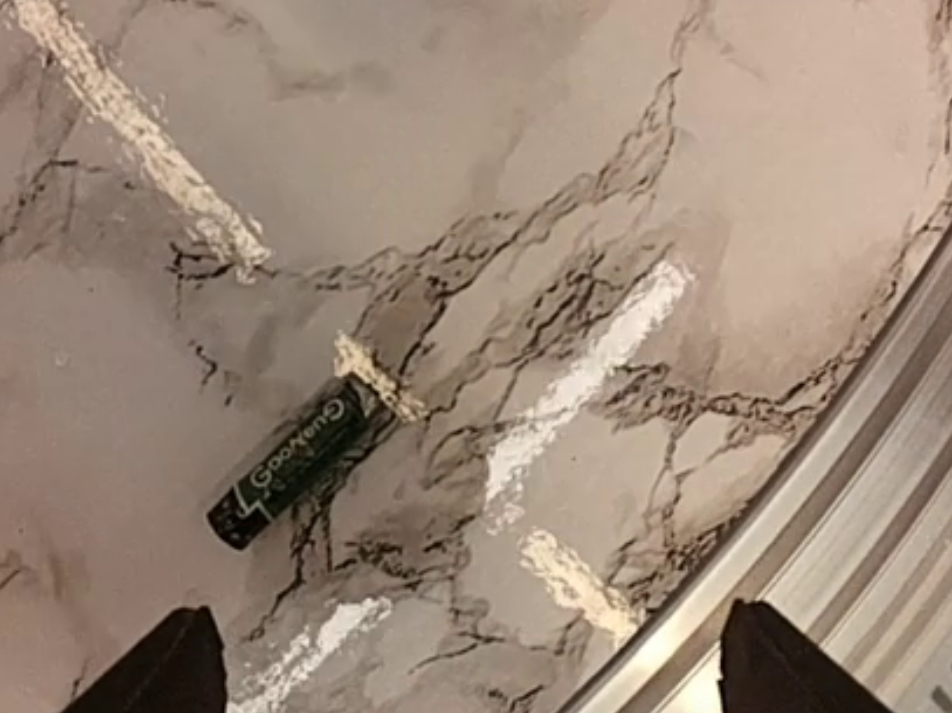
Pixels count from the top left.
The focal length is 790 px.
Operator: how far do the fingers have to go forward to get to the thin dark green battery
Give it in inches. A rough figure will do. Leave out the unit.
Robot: 2
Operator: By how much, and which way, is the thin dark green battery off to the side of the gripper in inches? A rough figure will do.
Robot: 1 to the left
